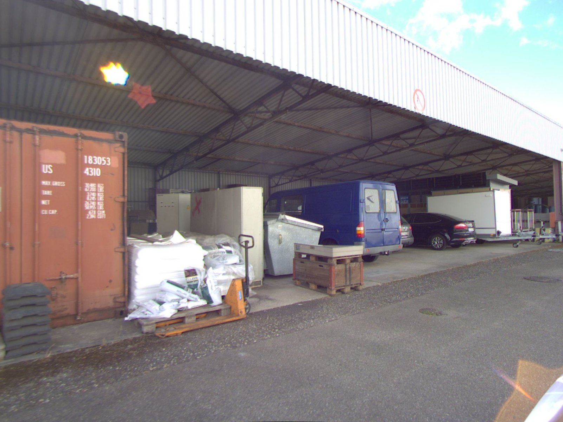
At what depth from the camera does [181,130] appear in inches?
543

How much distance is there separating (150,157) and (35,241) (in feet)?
45.5

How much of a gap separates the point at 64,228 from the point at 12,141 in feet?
3.85

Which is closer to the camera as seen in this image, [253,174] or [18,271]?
[18,271]

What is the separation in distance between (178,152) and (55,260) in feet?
40.0

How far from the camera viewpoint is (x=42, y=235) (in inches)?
179

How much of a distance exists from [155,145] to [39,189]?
38.6 ft

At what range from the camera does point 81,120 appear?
12.3 m

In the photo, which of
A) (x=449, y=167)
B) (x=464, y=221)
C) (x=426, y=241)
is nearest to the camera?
(x=464, y=221)

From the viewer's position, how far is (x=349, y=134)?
15.8 m

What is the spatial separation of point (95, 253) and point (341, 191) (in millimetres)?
6238

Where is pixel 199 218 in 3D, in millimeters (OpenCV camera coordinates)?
(-2006, 177, 8647)

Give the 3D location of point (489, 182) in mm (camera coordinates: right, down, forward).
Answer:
(9980, -1303, 16491)

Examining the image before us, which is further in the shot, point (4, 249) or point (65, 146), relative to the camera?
point (65, 146)

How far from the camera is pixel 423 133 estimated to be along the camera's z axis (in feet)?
55.0

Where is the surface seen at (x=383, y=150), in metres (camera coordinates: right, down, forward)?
(4.78, -2.75, 16.30)

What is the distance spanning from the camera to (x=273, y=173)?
77.1ft

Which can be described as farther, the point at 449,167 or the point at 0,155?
the point at 449,167

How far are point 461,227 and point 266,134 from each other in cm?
867

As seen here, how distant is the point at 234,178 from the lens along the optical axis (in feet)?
71.7

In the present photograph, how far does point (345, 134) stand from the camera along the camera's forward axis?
15.5 m

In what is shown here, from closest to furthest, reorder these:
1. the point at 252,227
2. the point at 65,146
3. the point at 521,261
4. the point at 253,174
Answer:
the point at 65,146 < the point at 252,227 < the point at 521,261 < the point at 253,174

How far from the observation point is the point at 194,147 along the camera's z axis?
16390 mm
